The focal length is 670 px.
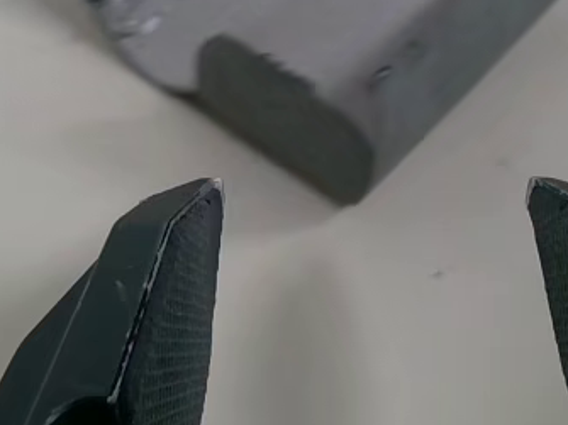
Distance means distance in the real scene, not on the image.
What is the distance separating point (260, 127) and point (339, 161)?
2.3 centimetres

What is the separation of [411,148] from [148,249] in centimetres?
10.2

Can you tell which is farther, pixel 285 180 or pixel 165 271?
pixel 285 180

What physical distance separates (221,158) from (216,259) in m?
0.062

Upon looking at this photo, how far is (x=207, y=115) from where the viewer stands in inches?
6.74

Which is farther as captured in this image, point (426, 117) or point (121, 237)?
point (426, 117)

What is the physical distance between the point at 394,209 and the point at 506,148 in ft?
0.129

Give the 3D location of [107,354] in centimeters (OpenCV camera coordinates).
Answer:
(-1.6, 1.3, 6.4)

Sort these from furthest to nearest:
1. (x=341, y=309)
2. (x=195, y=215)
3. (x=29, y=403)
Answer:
1. (x=341, y=309)
2. (x=195, y=215)
3. (x=29, y=403)

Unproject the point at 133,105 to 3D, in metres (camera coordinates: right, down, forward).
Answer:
(-0.038, -0.028, 0.172)

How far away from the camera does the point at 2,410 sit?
0.206 feet

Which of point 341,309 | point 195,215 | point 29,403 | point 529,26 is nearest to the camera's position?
point 29,403

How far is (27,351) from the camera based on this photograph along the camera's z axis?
68 millimetres

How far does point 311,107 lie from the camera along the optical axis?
148mm

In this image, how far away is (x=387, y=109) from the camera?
14.9cm

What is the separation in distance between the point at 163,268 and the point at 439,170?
10.6 centimetres

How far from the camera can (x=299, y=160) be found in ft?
0.523

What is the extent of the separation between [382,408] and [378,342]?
14 millimetres

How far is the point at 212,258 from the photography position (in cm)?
10.0

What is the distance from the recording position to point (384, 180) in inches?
6.37

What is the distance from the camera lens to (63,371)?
0.064 meters

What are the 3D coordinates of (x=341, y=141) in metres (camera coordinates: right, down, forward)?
(0.013, -0.016, 0.148)
